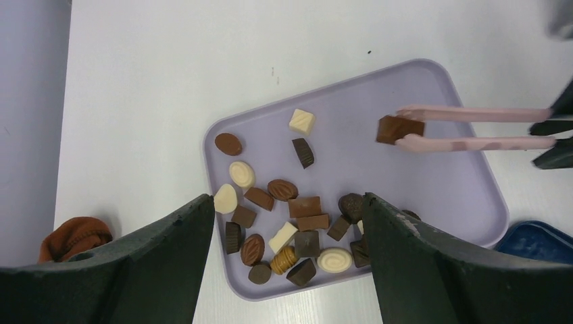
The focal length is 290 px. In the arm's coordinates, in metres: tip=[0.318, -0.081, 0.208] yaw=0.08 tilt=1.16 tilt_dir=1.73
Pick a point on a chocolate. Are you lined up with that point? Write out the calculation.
Chocolate: pixel (303, 150)
Spot straight below the gripper: (320, 221)
Gap right in the image ≈ -0.017 m
Gap up in the image ≈ 0.082 m
Image right, in the arm's axes = (cos(yaw), sin(yaw)) = (cos(0.08), sin(0.08)) = (0.997, 0.080)
Image up, in the arm's axes = (-sin(yaw), cos(yaw)) = (-0.080, 0.997)
Move = gap right × image right + gap up × image up = -0.017 × (0.997, 0.080) + 0.082 × (-0.080, 0.997) = (-0.024, 0.080) m
New position = tip + move = (0.318, -0.081) + (-0.024, 0.080) = (0.294, -0.001) m
Length of the move = √((-0.024)² + 0.080²) = 0.084 m
Lined up (within 0.02 m)? 0.084 ≥ 0.02, so no
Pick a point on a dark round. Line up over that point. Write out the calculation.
Dark round: pixel (259, 273)
Spot straight below the gripper: (320, 221)
Gap right in the image ≈ -0.069 m
Gap up in the image ≈ -0.055 m
Image right, in the arm's axes = (cos(yaw), sin(yaw)) = (cos(0.08), sin(0.08)) = (0.997, 0.080)
Image up, in the arm's axes = (-sin(yaw), cos(yaw)) = (-0.080, 0.997)
Move = gap right × image right + gap up × image up = -0.069 × (0.997, 0.080) + (-0.055) × (-0.080, 0.997) = (-0.064, -0.060) m
New position = tip + move = (0.318, -0.081) + (-0.064, -0.060) = (0.254, -0.141) m
Length of the move = √((-0.064)² + (-0.060)²) = 0.088 m
Lined up before moving (within 0.02 m)? 0.088 ≥ 0.02, so no
